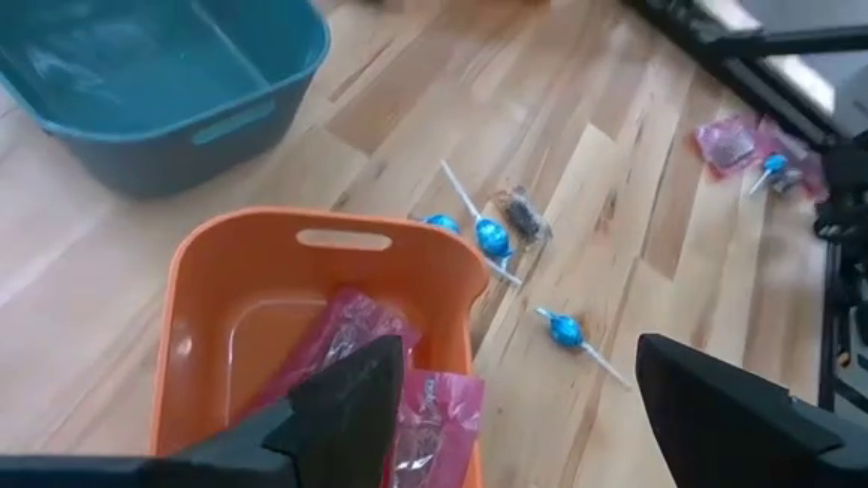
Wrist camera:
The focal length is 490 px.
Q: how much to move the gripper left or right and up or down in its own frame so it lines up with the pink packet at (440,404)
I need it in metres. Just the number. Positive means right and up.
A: [-0.033, -0.101]
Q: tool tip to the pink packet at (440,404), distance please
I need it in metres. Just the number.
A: 0.164
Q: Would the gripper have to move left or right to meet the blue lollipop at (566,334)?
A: right
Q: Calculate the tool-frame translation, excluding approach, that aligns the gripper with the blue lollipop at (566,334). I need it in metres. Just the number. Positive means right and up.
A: [0.049, -0.101]
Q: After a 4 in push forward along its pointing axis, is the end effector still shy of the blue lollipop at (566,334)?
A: Yes.
